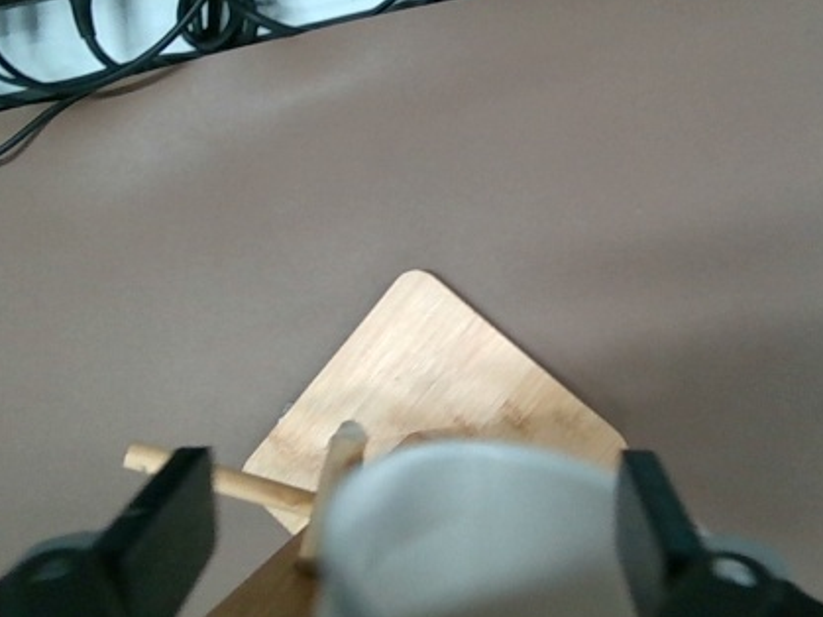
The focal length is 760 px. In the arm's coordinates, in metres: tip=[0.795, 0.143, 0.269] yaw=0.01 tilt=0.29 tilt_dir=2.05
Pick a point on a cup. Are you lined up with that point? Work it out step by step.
Cup: at (468, 551)
Where the gripper would land: (425, 488)
Offset right in the image: about 0.009 m
Offset up in the image: about -0.015 m
Image right, in the arm's axes = (cos(yaw), sin(yaw)) = (cos(0.01), sin(0.01)) = (1.000, 0.010)
Image up, in the arm's axes = (-sin(yaw), cos(yaw)) = (-0.010, 1.000)
Move = offset right * image right + offset up * image up = 0.009 * (1.000, 0.010) + (-0.015) * (-0.010, 1.000) = (0.009, -0.015) m
Target = tip + move = (0.795, 0.143) + (0.009, -0.015) = (0.804, 0.128) m
Length of the move = sqrt(0.009^2 + (-0.015)^2) = 0.017 m
Lined up (within 0.02 m)? 0.017 < 0.02, so yes
